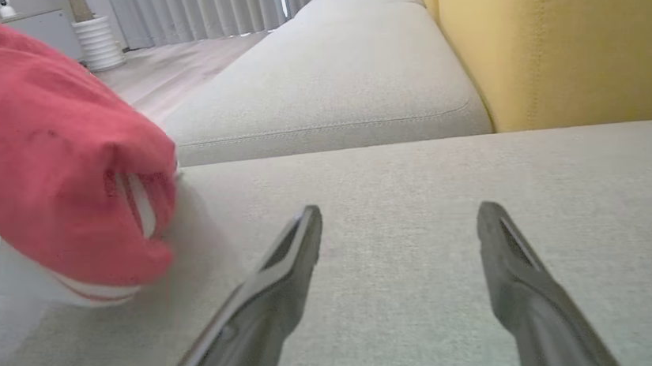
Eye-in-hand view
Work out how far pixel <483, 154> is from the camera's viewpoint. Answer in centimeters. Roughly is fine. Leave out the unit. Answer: 33
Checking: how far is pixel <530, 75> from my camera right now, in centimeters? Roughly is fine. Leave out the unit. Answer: 46
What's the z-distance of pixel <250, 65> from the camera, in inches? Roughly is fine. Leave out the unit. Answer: 33
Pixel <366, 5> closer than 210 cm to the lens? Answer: Yes
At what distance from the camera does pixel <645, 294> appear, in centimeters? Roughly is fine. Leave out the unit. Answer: 17
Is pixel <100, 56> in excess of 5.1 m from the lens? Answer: No
